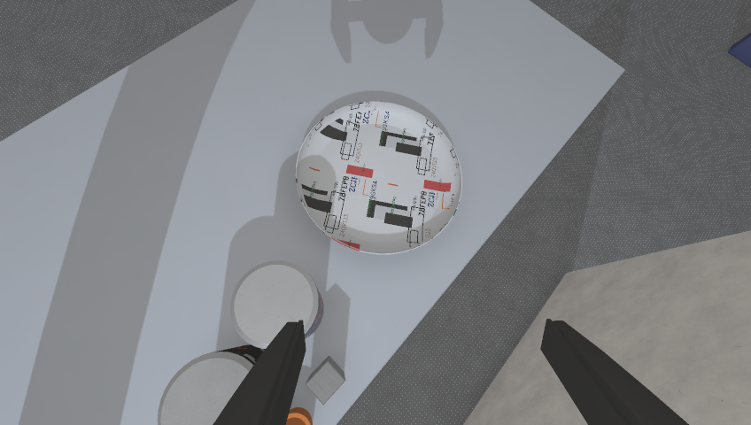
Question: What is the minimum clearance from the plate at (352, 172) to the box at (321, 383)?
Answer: approx. 11.2 cm

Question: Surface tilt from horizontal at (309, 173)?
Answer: approx. 28°

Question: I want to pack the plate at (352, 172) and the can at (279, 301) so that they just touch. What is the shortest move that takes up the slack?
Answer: approx. 5.1 cm

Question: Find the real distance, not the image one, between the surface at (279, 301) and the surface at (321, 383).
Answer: approx. 9.6 cm

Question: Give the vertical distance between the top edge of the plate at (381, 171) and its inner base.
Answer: approx. 2.2 cm

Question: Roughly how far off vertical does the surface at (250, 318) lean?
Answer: approx. 90°

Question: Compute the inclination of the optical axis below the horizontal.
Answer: approx. 70°

